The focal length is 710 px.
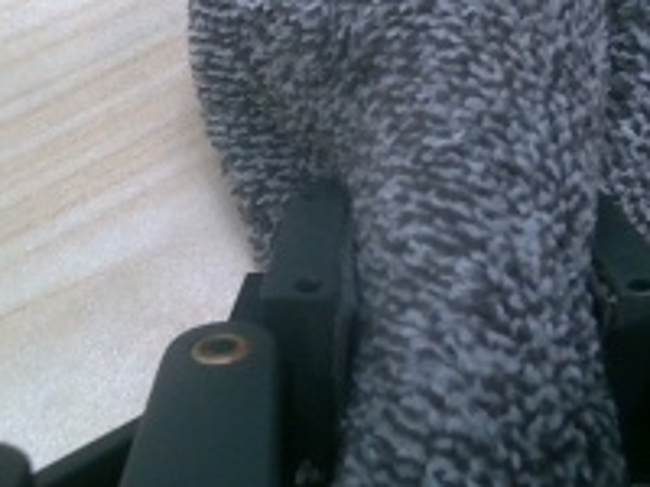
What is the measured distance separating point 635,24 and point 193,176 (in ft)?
0.25

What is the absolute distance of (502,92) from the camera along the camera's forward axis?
0.07m

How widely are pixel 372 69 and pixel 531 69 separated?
18mm

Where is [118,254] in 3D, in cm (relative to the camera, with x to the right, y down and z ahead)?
(-3.3, 0.2, 11.8)

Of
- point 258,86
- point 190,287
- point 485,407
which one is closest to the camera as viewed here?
point 485,407

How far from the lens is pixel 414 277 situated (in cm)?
7.0

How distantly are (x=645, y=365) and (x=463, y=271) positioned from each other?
0.02 m

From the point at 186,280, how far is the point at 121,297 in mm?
10

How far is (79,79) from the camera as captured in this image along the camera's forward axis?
13.0 cm

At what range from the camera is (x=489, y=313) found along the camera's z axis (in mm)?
66

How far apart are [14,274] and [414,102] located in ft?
0.24

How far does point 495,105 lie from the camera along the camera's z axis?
7.3 centimetres

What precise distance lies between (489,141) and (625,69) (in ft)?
0.09

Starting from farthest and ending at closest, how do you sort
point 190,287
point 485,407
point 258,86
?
point 190,287, point 258,86, point 485,407

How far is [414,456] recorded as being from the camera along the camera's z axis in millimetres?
62

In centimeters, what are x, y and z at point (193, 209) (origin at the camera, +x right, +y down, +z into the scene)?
(-2.2, -0.6, 12.2)

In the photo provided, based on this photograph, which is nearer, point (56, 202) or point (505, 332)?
point (505, 332)

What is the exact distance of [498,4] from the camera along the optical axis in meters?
0.07

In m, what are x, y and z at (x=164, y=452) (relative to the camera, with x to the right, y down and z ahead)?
(-0.012, 0.016, 0.058)

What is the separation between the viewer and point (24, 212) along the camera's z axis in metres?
0.12

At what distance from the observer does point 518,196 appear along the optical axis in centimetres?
7.1

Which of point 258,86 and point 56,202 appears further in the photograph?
point 56,202

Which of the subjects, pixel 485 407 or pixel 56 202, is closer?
pixel 485 407
